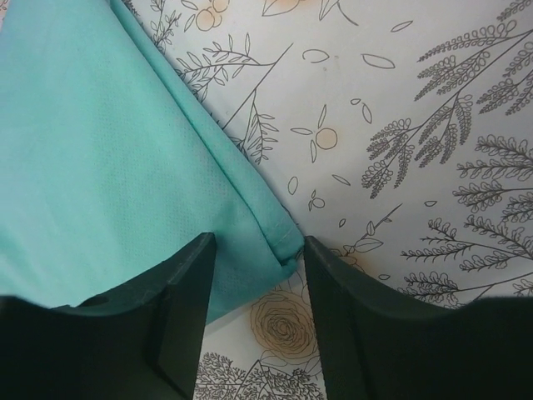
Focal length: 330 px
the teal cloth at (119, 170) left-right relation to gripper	left
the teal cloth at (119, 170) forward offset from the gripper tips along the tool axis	2.9 cm
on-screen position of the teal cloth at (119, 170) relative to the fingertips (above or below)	above
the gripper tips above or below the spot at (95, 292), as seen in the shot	above
